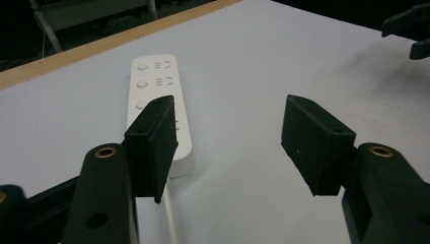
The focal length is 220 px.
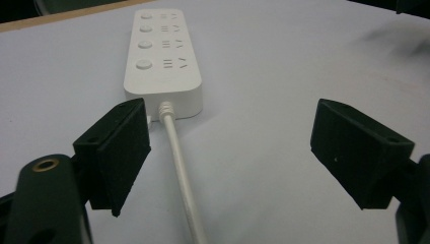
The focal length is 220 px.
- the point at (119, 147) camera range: 3.1 inches
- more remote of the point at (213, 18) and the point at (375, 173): the point at (213, 18)
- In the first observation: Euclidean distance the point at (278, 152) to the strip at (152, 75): 7.8 inches
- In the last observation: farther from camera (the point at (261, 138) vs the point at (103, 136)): the point at (261, 138)
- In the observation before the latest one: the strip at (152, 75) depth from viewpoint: 12.3 inches
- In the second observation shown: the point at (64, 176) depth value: 2.4 inches
